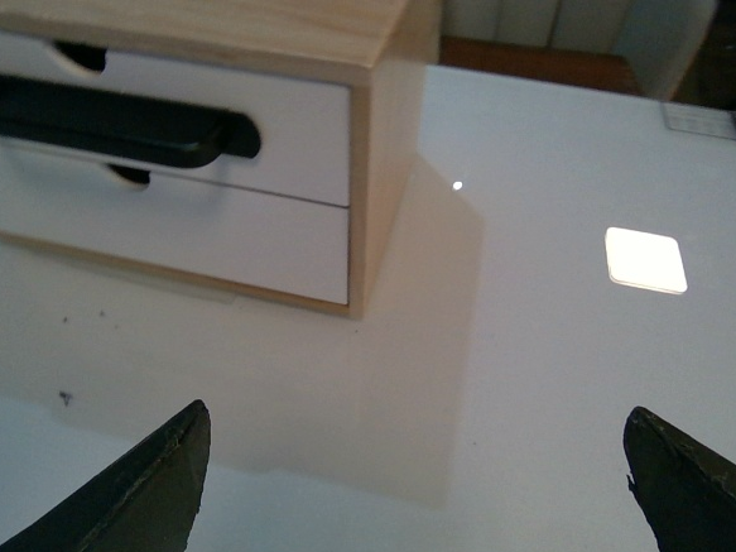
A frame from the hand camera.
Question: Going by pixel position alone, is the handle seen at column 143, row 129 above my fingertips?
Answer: yes

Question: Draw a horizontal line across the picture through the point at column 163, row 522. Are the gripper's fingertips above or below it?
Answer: above

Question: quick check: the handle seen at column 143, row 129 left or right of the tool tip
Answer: left

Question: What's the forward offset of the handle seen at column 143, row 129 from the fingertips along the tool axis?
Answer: 0.216 m

